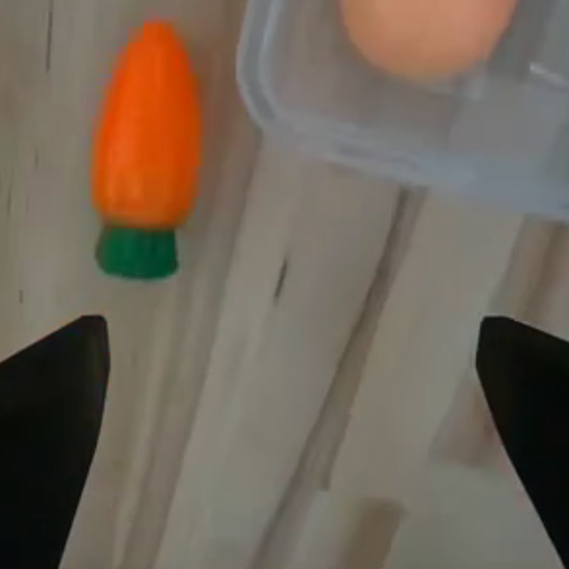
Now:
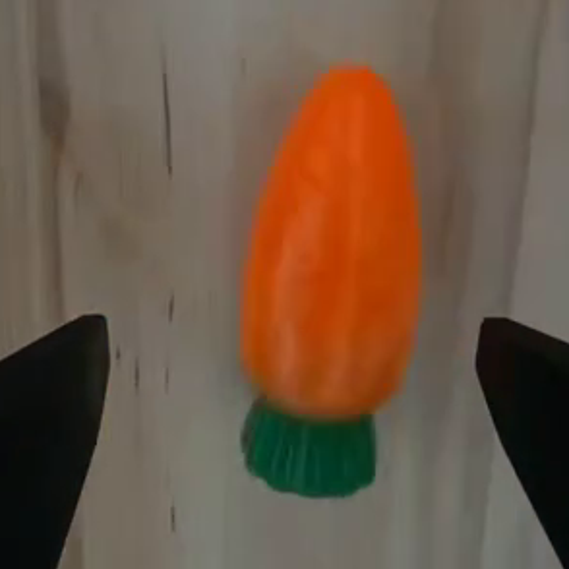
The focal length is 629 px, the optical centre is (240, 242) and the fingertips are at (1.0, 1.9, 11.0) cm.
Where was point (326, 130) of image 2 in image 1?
[141, 63]
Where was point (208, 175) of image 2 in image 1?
[71, 77]
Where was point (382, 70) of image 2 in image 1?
[186, 29]
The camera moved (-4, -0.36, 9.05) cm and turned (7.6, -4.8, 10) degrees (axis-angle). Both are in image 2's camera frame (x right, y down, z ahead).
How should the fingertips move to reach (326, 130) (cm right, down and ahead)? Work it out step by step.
Same point in image 1: (141, 63)
Lens distortion: small
Corrected for the turn = (141, 63) rotated by (-7.6, 4.8, -10) degrees = (175, 166)
Disparity in x = 175 - 326 = -151 px
Pixels from centre = 175 - 240 = -65 px
Depth = (focal length · move right - pixels from centre · move ahead) / disparity = (629 · (-4) - (-65) · 9.05) / (-151) = (-2516 - (-588.25)) / (-151) = -1927.75 / (-151) = 12.8 cm
Right of the camera = (x - centre x) · depth / focal length = (326 - 240) · 12.8 / 629 = 1.8 cm
Down from the camera = (y - centre y) · depth / focal length = (130 - 242) · 12.8 / 629 = -2.3 cm
From the fingertips = (right, down, depth) - fingertips = (1.8, -2.3, 12.8) - (1.0, 1.9, 11.0) = (0.8, -4.2, 1.8) cm
Between the fingers? no
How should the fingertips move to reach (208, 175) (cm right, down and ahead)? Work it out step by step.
Same point in image 1: (71, 77)
Lens distortion: small
Corrected for the turn = (71, 77) rotated by (-7.6, 4.8, -10) degrees = (112, 191)
Disparity in x = 112 - 208 = -96 px
Pixels from centre = 112 - 240 = -128 px
Depth = (focal length · move right - pixels from centre · move ahead) / disparity = (629 · (-4) - (-128) · 9.05) / (-96) = (-2516 - (-1158.4)) / (-96) = -1357.6 / (-96) = 14.1 cm
Right of the camera = (x - centre x) · depth / focal length = (208 - 240) · 14.1 / 629 = -0.7 cm
Down from the camera = (y - centre y) · depth / focal length = (175 - 242) · 14.1 / 629 = -1.5 cm
From the fingertips = (right, down, depth) - fingertips = (-0.7, -1.5, 14.1) - (1.0, 1.9, 11.0) = (-1.7, -3.4, 3.1) cm
Between the fingers? no
